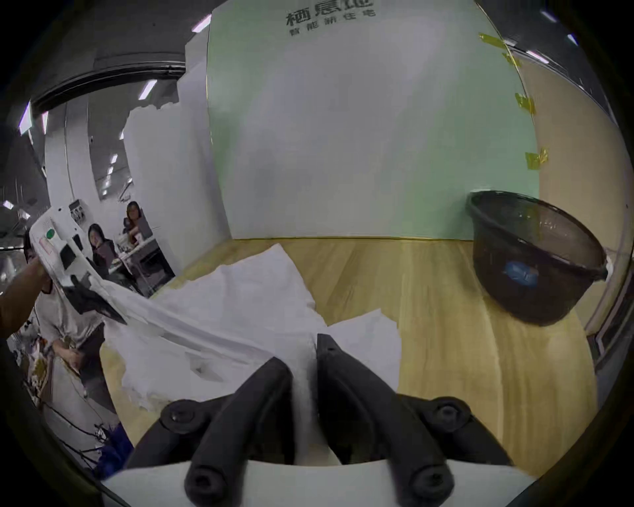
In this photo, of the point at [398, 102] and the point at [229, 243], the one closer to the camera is the point at [398, 102].
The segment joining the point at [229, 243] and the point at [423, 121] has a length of 820 millimetres.
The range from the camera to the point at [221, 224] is 784 millimetres.
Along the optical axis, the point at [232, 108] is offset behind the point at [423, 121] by 161 millimetres.
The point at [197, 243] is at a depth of 679 millimetres.
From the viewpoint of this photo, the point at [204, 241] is 706 millimetres away.
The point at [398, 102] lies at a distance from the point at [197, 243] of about 855 millimetres.
